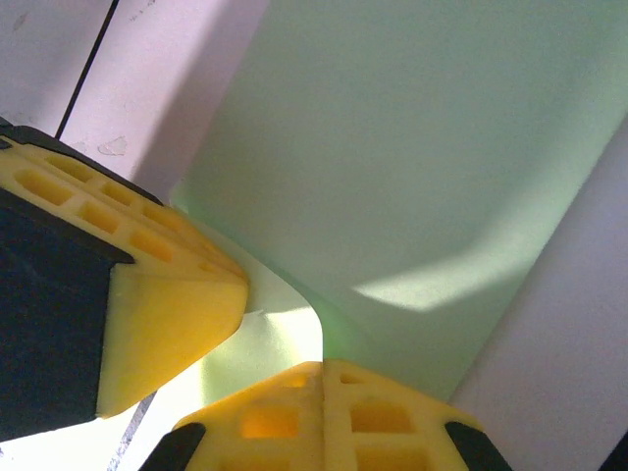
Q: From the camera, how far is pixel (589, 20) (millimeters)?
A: 79 mm.
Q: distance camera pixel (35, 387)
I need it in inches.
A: 2.8 in.
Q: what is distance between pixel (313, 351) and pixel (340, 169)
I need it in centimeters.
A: 4.7 cm.
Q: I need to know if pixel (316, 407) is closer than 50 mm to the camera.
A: No.
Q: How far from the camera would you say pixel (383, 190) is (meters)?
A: 0.095 m.
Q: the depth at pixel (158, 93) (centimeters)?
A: 13.3 cm.
